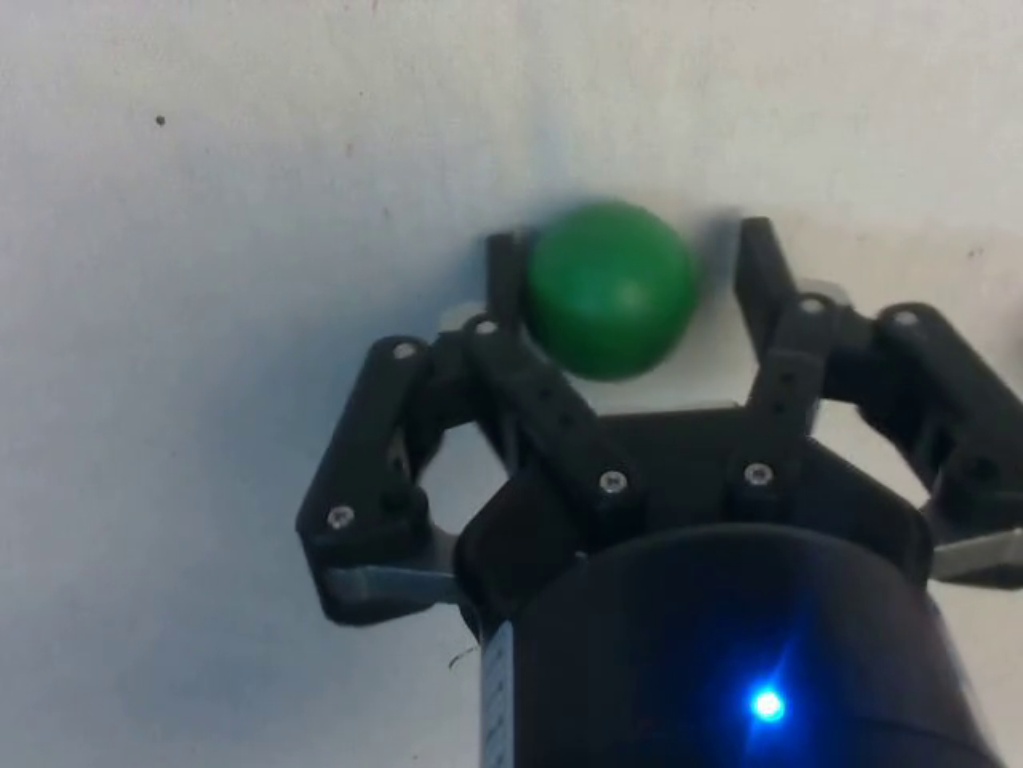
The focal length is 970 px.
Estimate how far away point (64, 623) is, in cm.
33.8
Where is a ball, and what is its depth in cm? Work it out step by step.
Pixel: (613, 288)
Edges: (611, 202), (611, 380)
Apparent size = 380 - 202 = 178 px
Real size ≈ 4.4 cm
Distance from the camera = focal length × real size / apparent size = 970 × 4.4 / 178 = 24.0 cm
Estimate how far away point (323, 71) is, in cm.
22.3
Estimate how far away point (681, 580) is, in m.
0.12
